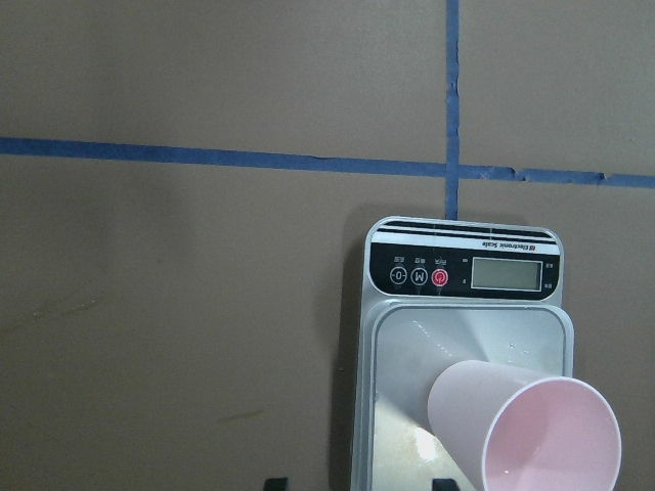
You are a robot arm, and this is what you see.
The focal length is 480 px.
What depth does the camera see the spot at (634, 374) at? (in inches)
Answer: 14.9 inches.
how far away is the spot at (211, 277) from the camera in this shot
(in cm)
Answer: 30.6 centimetres.
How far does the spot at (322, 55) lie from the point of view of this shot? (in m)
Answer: 0.321 metres.
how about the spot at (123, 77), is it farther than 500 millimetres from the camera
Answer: No.
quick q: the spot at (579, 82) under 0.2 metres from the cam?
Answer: No.
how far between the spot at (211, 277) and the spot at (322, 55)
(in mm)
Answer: 166 millimetres.
